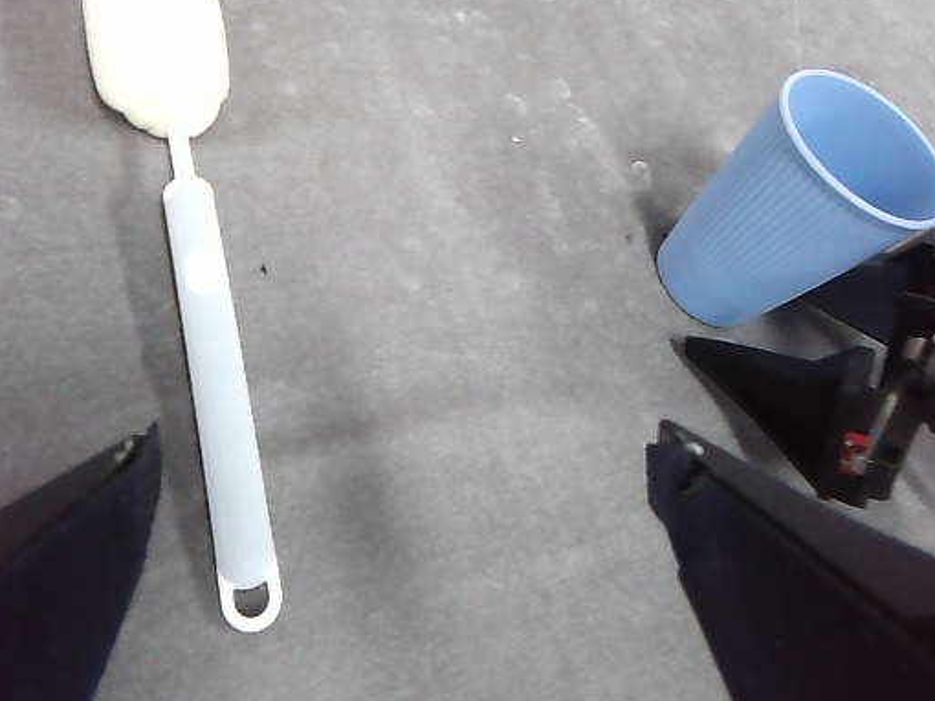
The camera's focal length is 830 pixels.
- The handle @ (237, 503) is on the left or the right of the end effector?
- Left, no doubt.
- To get the handle @ (237, 503) straight ahead of the gripper, up or down in its camera view?
- That's a move down.
- Looking down the gripper's axis, how far ahead of the tips is the handle @ (237, 503)?
- It's 0.113 m.
